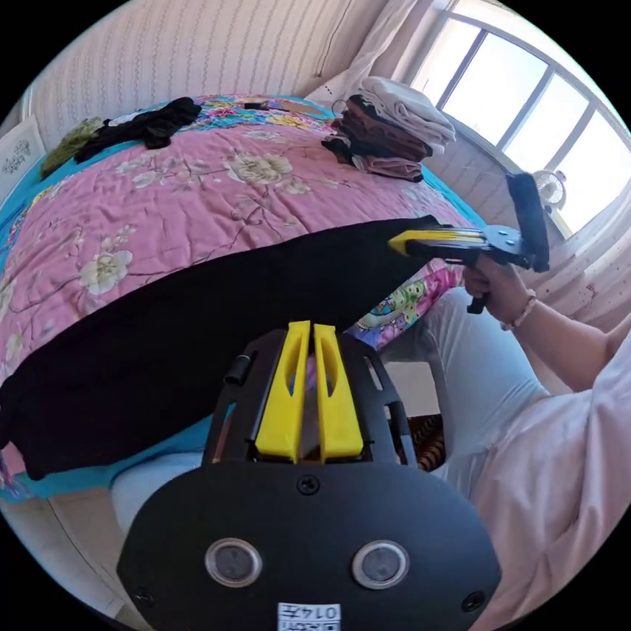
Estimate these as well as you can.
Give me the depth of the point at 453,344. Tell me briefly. 36.6 cm from the camera.
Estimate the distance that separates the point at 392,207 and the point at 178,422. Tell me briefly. Straight line: 61.7 cm.
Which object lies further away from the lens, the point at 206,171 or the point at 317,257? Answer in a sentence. The more distant is the point at 206,171.
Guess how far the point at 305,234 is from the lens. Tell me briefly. Maybe 34.3 cm.
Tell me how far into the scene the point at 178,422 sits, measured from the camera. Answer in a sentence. I'd say 17.3 cm.
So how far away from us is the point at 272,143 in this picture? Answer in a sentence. The depth is 51.6 cm.
